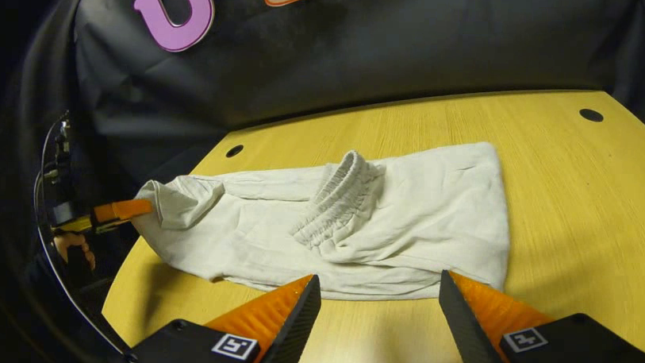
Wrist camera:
Distance (the ribbed elastic waistband at column 339, row 199, pixel column 407, row 271) (centimetres): 11.7
the ribbed elastic waistband at column 339, row 199 depth from viewpoint (centimetres): 28.7
relative depth pixel column 369, row 20 wrt pixel column 234, row 319 (centimetres): 31.3
deeper of pixel column 205, row 263 and pixel column 372, row 129: pixel column 372, row 129
nearer item, pixel column 581, row 213 vs pixel column 358, row 53: pixel column 581, row 213
pixel column 407, row 271 camera range (centimetres): 21.8
